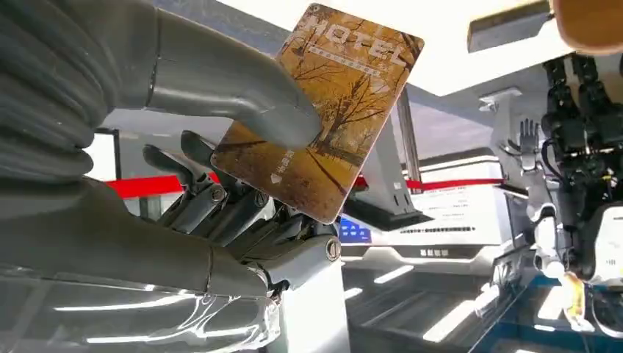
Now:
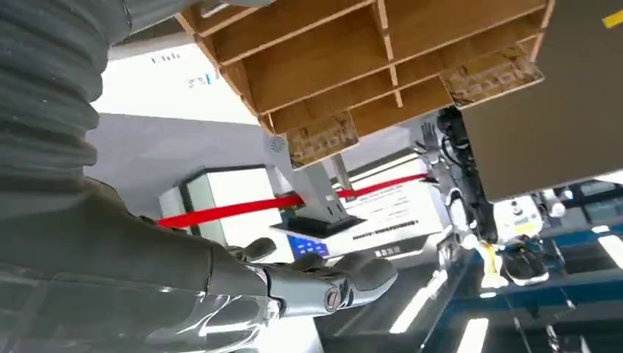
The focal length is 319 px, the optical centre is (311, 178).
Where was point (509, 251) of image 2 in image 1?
[604, 292]
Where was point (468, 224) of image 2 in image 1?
[556, 249]
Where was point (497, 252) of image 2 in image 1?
[585, 290]
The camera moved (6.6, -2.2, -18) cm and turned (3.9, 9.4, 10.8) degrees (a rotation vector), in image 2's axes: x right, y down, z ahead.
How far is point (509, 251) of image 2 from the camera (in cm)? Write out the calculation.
Match in image 1: (604, 292)
Lens distortion: small
Corrected for the turn = (604, 292) rotated by (-3.9, -9.4, -10.8) degrees = (540, 254)
Parallax in x = 540 - 509 = 31 px
Pixels from centre = 540 - 311 = 229 px
Depth = (focal length × move right - pixels from centre × move ahead) / parallax = (319 × 6.6 - 229 × (-18)) / 31 = (2105.4 - (-4122)) / 31 = 6227.4 / 31 = 200.9 cm
